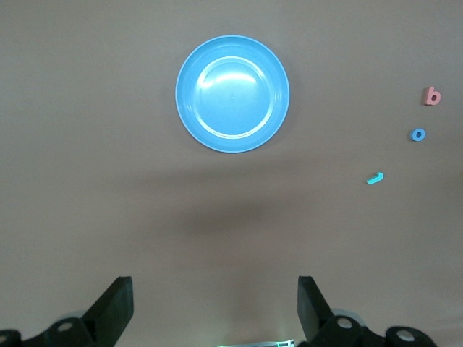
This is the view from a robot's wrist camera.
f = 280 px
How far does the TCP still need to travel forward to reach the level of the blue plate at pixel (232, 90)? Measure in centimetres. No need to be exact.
35 cm
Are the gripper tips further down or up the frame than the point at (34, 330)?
up
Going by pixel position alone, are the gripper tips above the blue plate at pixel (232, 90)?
no
